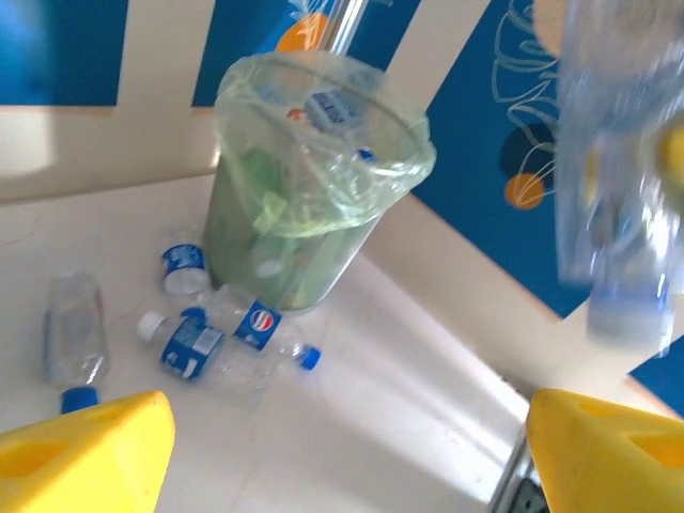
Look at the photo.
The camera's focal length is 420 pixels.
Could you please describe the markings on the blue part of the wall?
The blue part of the wall has thin, pale curling lines and round dots on it.
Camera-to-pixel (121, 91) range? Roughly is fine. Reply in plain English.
The camera is 596 mm from pixel (121, 91).
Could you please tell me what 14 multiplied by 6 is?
14 multiplied by 6 is 84.
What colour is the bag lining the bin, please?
The bag lining the bin is a pale, translucent green.
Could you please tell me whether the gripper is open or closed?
The gripper is open, with a wide gap between its two fingers.
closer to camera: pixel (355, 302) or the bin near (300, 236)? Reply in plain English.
the bin near (300, 236)
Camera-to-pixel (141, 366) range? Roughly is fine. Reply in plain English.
Roughly 474 mm from the viewpoint.
